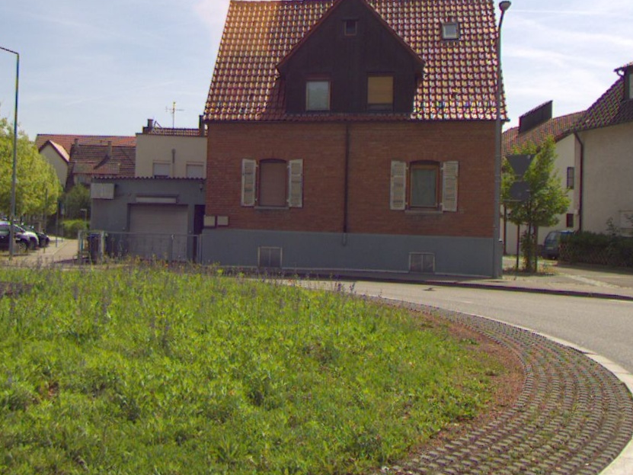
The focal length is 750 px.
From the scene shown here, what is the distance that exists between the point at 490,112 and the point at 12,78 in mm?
17877

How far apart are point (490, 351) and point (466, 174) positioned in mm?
17003

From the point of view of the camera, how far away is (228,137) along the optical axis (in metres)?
25.0

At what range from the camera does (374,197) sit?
81.0 ft

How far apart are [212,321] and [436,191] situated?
1826 cm

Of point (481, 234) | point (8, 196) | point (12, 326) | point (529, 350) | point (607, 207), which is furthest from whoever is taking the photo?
point (607, 207)

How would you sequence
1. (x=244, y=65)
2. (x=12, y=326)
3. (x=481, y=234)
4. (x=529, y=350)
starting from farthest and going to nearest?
(x=244, y=65), (x=481, y=234), (x=529, y=350), (x=12, y=326)

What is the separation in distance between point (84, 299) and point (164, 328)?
1691 millimetres

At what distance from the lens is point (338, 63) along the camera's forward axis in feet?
81.5

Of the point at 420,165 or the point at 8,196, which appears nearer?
the point at 420,165

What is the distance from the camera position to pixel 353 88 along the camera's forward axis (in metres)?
24.8

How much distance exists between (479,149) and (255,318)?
1797 cm

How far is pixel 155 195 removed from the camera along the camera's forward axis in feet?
90.8

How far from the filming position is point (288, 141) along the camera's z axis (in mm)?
24877

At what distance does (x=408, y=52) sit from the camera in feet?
80.9

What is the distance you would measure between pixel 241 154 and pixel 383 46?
5673 mm

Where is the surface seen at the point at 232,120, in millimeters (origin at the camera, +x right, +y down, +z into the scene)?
(-2830, -3752, 24899)

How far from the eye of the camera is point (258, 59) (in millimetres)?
26573

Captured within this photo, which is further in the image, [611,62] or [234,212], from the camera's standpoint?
[611,62]

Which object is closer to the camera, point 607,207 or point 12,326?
point 12,326

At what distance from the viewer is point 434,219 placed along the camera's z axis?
2453 centimetres

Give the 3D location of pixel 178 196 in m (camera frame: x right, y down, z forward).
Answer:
(-5.15, -1.46, 27.62)

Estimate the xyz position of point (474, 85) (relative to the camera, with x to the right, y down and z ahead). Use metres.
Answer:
(4.96, -4.72, 25.17)
